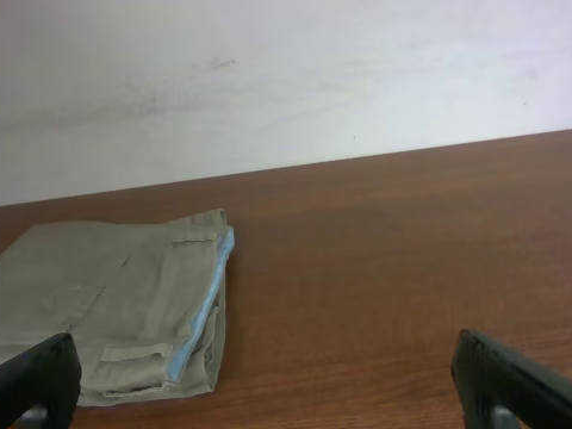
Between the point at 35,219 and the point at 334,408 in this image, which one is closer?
the point at 334,408

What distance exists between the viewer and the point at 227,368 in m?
0.30

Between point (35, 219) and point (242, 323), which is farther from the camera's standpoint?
point (35, 219)

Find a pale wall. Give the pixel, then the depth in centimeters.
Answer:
(244, 84), 56.7 centimeters

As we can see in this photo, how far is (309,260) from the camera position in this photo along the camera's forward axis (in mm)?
410

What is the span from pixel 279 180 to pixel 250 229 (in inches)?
5.47

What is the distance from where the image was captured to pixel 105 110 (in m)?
0.57

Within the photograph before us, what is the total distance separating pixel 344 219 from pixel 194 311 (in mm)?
223

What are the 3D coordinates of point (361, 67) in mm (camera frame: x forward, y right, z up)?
(568, 110, 214)

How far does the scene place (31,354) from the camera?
0.08m

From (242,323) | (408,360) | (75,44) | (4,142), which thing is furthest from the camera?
(4,142)

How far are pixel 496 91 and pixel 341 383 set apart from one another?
52.5 centimetres

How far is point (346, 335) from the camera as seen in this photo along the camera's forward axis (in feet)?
1.04

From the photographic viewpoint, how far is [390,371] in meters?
0.28

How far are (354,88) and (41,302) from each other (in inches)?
19.13

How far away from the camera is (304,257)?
415 mm

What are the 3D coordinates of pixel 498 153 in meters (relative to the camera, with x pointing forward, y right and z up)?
(0.588, 0.317, 0.092)

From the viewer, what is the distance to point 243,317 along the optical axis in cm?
34.6
